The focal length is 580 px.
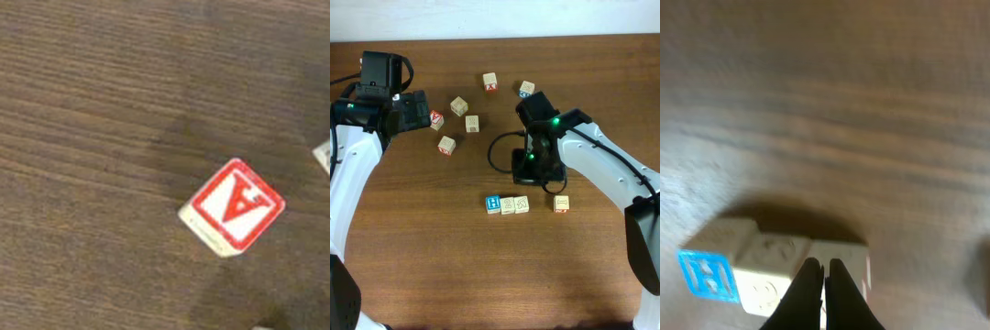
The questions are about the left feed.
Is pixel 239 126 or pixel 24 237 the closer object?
pixel 24 237

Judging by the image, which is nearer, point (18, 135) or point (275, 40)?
point (18, 135)

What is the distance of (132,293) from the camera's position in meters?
0.266

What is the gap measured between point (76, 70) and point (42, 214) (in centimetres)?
7.3

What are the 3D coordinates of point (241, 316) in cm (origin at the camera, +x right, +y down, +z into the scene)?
(3.4, 7.0, 27.1)

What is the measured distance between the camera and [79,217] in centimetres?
27.0

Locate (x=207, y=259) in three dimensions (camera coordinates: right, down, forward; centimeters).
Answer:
(1.9, 4.4, 27.4)

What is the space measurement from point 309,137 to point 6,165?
146mm

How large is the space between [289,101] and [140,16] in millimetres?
84

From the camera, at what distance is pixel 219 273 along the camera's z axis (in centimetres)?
27.4

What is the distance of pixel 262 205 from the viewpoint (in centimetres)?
25.1

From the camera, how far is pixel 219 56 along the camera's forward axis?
0.978 ft

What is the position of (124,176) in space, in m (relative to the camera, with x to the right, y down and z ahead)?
(-0.020, 0.006, 0.278)

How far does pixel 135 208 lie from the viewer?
0.902ft

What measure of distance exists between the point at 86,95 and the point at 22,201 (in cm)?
6.0

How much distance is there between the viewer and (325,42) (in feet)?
1.010

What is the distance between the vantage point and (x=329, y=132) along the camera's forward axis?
0.976 feet

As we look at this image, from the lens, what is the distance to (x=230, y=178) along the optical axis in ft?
0.826

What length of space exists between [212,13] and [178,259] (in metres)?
0.124

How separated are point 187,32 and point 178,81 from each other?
2.6 centimetres

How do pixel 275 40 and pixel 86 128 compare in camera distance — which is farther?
pixel 275 40
